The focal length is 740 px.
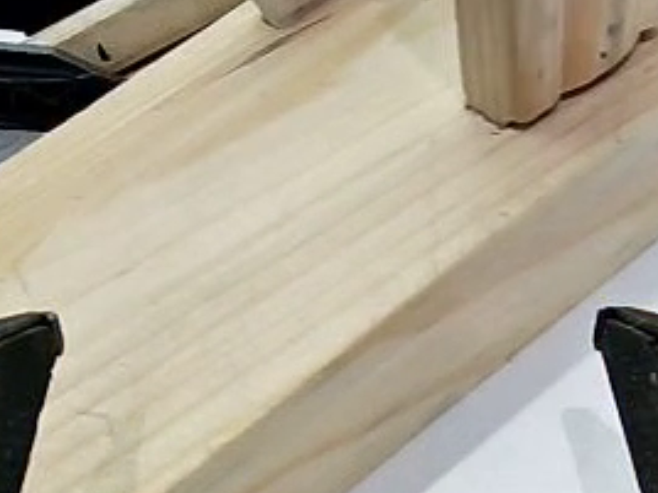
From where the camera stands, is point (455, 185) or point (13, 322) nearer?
point (13, 322)

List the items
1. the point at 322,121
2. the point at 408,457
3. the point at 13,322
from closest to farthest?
the point at 13,322 → the point at 408,457 → the point at 322,121

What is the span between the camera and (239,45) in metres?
0.228

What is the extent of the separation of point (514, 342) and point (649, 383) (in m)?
0.047

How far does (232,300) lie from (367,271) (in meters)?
0.027

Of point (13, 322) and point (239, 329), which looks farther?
point (239, 329)

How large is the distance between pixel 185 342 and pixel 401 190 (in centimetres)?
5.0

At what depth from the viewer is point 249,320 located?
0.133m

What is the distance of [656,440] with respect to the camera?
0.283ft

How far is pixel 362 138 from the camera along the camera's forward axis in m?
0.164

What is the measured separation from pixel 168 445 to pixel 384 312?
4.1 cm

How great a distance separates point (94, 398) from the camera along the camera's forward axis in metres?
0.133

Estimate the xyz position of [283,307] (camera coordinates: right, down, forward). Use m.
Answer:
(-0.008, 0.011, 0.132)

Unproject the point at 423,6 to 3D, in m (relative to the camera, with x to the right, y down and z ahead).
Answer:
(0.025, -0.063, 0.202)

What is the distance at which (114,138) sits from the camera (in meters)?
0.212

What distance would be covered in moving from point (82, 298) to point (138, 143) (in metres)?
0.060

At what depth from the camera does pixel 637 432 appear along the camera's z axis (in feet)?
0.300

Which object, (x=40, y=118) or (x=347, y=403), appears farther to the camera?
(x=40, y=118)

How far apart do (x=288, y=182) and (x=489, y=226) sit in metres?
0.050

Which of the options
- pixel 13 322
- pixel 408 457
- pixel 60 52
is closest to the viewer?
pixel 13 322

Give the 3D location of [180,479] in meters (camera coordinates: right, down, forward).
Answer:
(-0.023, 0.036, 0.113)

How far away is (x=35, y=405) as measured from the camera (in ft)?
0.303

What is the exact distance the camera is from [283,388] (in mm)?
118
